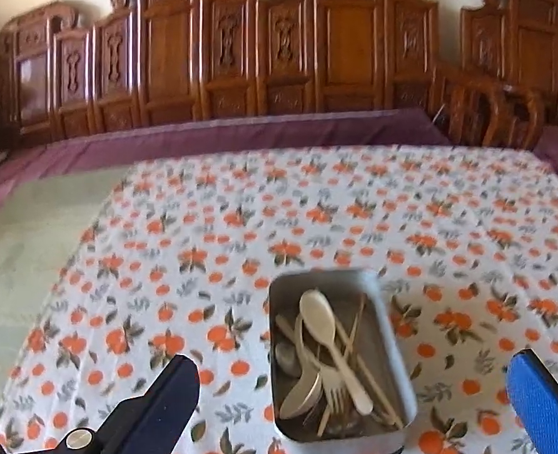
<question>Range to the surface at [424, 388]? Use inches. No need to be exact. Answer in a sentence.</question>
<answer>It's about 14 inches away.</answer>
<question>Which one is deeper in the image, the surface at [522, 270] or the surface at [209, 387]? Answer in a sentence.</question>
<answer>The surface at [522, 270], it's more distant.</answer>
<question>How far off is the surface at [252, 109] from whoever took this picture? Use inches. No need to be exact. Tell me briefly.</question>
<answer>About 57 inches from the camera.</answer>
